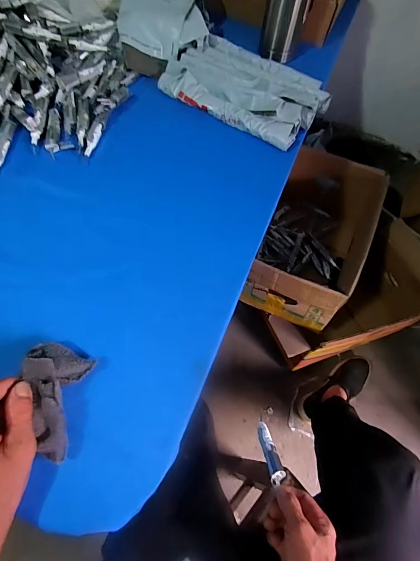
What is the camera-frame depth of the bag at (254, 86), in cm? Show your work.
Edge pixels: (170, 59), (310, 126)
Physical size parallel to the image plane ≈ 28.6 cm
Apparent size = √((310 - 170)² + (126 - 59)²) = 155 px
Focal length ≈ 330 px
Depth = focal length × physical size / apparent size = 330 × 28.6 / 155 = 60.9 cm
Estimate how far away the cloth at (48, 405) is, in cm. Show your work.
Edge pixels: (71, 348), (37, 453)
Physical size parallel to the image plane ≈ 12.0 cm
Apparent size = √((71 - 37)² + (453 - 348)²) = 110 px
Depth = focal length × physical size / apparent size = 330 × 12.0 / 110 = 36.0 cm
